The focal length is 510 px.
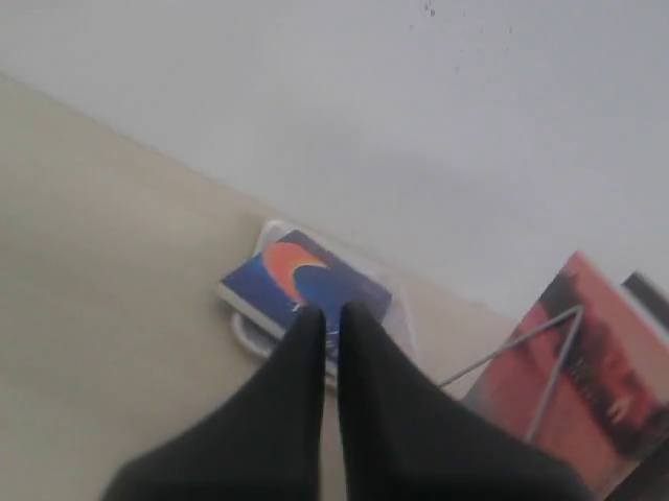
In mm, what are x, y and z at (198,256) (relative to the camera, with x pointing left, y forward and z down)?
(135, 515, 29)

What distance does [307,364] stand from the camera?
0.09 meters

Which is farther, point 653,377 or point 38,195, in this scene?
point 38,195

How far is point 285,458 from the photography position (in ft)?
0.19

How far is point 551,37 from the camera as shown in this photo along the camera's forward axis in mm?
571

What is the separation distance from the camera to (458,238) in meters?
0.71

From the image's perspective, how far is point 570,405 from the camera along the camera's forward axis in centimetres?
31.9

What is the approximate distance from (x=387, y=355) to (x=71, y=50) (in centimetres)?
64.6

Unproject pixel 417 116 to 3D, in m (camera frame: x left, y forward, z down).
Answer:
(-0.103, 0.623, -0.134)

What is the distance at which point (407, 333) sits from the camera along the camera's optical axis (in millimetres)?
575

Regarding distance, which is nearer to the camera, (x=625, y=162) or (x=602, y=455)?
(x=602, y=455)

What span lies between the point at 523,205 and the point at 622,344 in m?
0.39

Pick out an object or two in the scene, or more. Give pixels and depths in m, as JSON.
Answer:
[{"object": "tray", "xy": [243, 330], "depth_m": 0.440}]

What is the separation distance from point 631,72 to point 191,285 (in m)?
0.53

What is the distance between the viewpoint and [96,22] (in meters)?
0.59

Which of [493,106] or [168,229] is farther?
[493,106]

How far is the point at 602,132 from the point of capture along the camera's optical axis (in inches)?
24.47

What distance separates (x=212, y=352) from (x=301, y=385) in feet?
1.16
